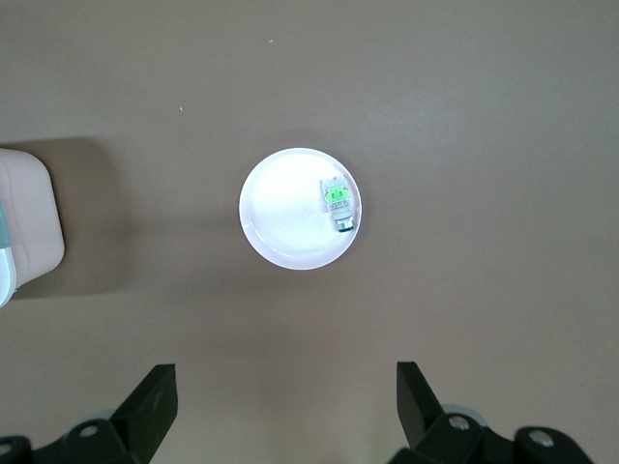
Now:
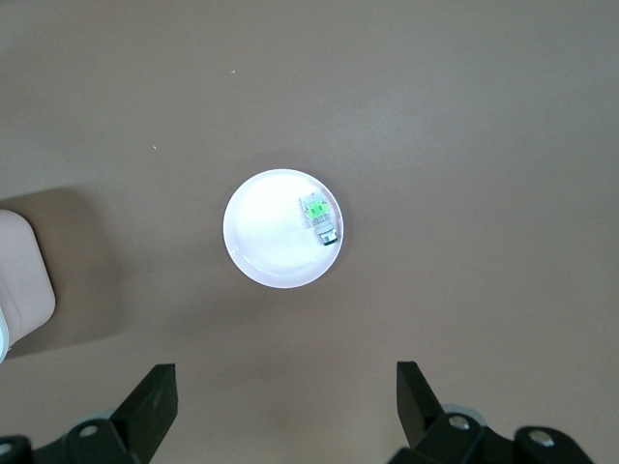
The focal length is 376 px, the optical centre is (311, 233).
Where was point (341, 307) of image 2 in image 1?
[347, 296]
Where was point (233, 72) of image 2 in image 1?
[271, 41]
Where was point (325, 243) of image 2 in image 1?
[340, 229]
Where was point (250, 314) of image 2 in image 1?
[254, 290]
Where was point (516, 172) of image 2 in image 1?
[547, 185]
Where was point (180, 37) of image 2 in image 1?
out of view
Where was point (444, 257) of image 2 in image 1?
[458, 261]
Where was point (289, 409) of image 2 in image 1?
[281, 388]
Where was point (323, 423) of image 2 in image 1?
[312, 407]
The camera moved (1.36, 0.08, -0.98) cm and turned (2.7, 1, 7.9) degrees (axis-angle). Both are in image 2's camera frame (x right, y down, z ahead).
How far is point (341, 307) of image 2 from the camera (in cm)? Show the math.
Match in image 1: (347, 296)
Lens distortion: small
Corrected for the turn = (347, 296) rotated by (-2.7, -1, -7.9) degrees = (350, 309)
Shift in x = 350 − 341 = 9 px, too small to triangulate
Depth ≈ 60.7 cm
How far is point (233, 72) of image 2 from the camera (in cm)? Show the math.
Match in image 1: (271, 41)
Lens distortion: small
Corrected for the turn = (271, 41) rotated by (-2.7, -1, -7.9) degrees = (241, 70)
Shift in x = 241 − 233 = 8 px, too small to triangulate
Depth ≈ 55.8 cm
